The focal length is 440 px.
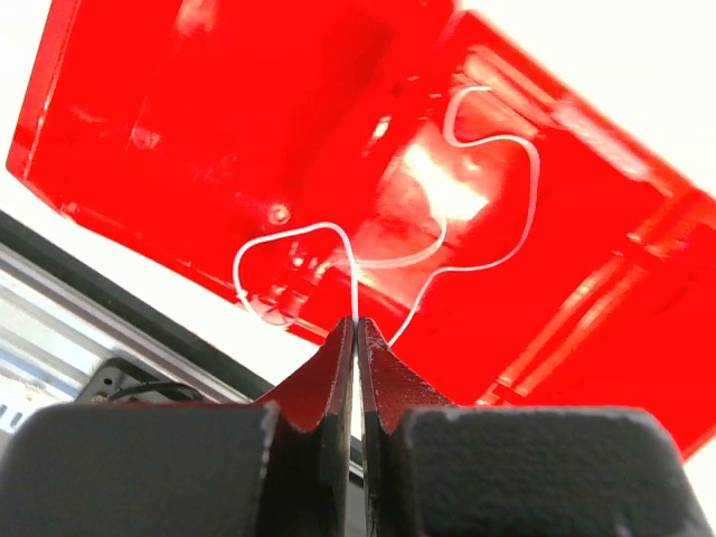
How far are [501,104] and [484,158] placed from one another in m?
0.03

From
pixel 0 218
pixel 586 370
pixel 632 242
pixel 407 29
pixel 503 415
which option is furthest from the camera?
pixel 586 370

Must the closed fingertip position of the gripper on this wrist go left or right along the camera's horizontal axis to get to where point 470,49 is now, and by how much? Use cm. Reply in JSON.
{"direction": "right", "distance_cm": 4.2}

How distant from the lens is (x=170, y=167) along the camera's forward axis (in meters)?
0.24

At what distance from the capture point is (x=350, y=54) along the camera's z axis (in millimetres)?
222

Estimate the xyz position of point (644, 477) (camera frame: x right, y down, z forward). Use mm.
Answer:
(20, 14, 30)

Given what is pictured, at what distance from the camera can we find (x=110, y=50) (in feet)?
0.58

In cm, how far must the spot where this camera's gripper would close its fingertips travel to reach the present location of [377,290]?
12.9

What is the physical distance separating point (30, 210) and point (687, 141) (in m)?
0.38

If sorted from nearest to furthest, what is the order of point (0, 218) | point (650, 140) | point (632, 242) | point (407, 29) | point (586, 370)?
point (632, 242) < point (407, 29) < point (650, 140) < point (0, 218) < point (586, 370)

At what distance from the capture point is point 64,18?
151 millimetres

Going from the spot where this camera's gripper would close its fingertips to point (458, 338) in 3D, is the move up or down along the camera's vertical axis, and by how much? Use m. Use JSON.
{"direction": "down", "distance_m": 0.023}

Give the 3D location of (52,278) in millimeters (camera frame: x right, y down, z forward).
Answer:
(-201, 2, 283)

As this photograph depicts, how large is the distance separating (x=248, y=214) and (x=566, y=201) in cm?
18.5

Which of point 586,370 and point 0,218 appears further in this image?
point 586,370

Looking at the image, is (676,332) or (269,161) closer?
(269,161)

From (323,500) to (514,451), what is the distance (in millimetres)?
38

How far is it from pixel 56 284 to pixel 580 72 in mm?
340

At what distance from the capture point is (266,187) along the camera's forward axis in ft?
0.82

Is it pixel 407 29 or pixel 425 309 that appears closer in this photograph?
pixel 407 29

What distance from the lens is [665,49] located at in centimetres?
22.5

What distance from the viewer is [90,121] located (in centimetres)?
19.1

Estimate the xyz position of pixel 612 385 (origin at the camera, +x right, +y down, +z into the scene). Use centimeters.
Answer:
(17.2, 7.5, 29.8)

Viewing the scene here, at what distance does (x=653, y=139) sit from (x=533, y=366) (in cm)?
14.7

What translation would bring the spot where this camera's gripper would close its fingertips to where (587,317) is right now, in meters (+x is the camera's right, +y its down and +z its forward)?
(0.110, 0.003, 0.058)

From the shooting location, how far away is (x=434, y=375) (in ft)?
0.89

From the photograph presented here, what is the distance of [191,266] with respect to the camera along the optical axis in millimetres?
233
